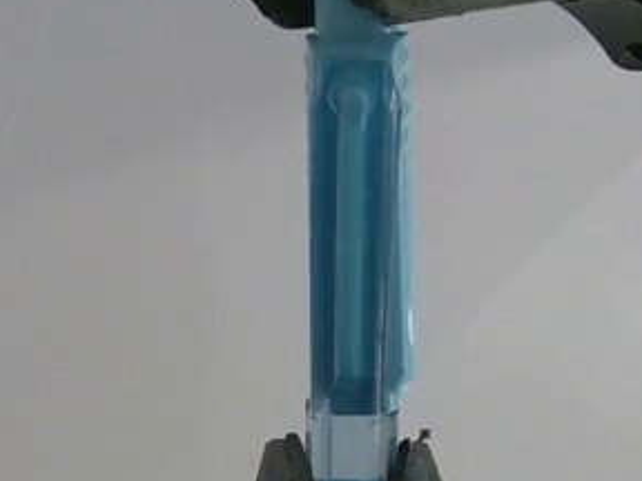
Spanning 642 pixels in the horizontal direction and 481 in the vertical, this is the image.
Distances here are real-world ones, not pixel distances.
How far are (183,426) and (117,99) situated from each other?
23.8cm

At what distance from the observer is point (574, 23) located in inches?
34.18

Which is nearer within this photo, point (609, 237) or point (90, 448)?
point (90, 448)

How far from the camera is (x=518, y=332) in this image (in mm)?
807

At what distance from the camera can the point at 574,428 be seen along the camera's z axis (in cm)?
81.5

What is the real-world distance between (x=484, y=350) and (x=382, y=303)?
27.20 inches

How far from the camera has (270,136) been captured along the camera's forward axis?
0.75 meters

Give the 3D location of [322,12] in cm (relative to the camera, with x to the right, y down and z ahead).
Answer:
(0.0, -2.6, 11.6)

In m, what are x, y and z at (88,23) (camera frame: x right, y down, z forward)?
(-0.163, -0.150, 0.707)

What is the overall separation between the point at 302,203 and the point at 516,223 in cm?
19.4

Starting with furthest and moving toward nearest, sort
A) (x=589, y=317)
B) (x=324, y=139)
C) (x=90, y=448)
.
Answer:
(x=589, y=317) → (x=90, y=448) → (x=324, y=139)

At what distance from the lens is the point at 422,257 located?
0.78 meters

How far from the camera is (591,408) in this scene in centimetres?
82.4

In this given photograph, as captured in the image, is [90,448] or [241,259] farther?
[241,259]

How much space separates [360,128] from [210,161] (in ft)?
2.03

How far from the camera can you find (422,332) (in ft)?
2.54

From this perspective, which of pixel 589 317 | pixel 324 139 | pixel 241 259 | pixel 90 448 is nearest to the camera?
pixel 324 139

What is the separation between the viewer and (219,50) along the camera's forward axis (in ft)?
2.43

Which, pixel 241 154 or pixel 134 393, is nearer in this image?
pixel 134 393

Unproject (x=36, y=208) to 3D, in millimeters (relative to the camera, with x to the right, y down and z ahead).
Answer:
(-193, -20, 674)

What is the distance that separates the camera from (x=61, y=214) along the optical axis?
2.231ft

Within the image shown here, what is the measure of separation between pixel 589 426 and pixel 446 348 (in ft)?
0.52
